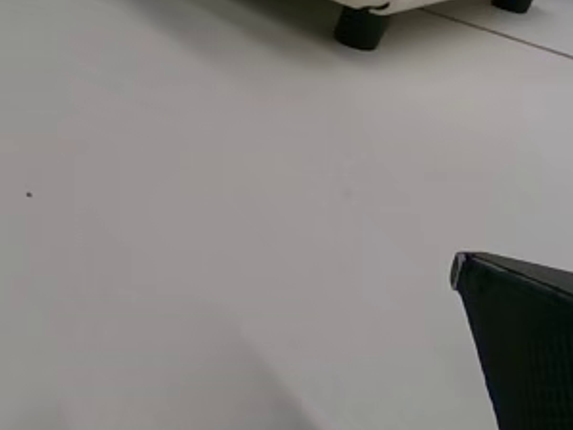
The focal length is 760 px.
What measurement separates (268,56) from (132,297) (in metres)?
0.146

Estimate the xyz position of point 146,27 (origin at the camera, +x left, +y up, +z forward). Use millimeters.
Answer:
(51, 68, 273)

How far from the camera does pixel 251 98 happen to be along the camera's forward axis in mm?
239

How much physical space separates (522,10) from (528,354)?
1.008ft

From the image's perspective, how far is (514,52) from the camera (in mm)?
321

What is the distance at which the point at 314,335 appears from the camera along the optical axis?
149 millimetres

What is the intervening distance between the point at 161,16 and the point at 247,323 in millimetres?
174

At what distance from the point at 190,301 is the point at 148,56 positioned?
12.8cm

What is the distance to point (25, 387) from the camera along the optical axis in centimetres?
12.2

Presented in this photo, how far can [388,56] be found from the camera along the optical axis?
291 mm

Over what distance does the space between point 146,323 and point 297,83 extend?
13.4 cm

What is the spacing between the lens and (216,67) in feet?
0.839

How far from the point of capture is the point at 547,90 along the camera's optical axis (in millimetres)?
291

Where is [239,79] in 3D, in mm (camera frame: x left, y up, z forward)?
(16, 44, 249)

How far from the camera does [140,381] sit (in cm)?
12.9

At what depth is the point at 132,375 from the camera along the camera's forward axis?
130mm

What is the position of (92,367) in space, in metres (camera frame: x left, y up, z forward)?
(0.034, -0.027, 0.129)
